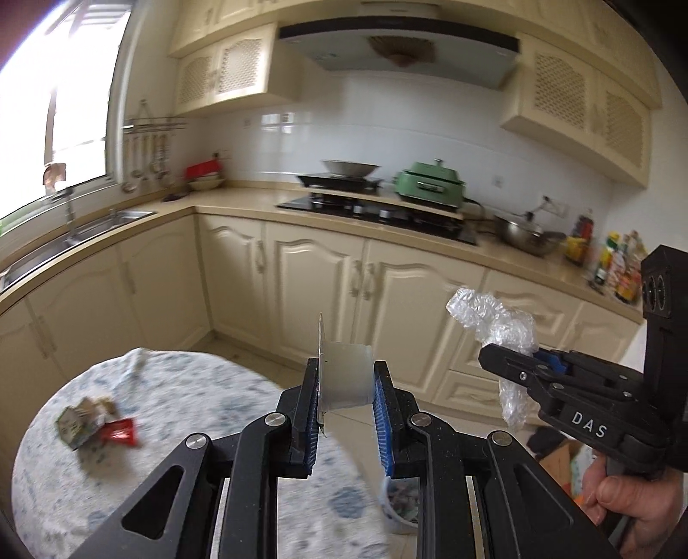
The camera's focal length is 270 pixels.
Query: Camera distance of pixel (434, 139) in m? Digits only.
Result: 1.164
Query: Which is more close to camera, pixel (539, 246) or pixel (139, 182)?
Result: pixel (539, 246)
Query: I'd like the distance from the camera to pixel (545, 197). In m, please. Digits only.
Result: 1.080
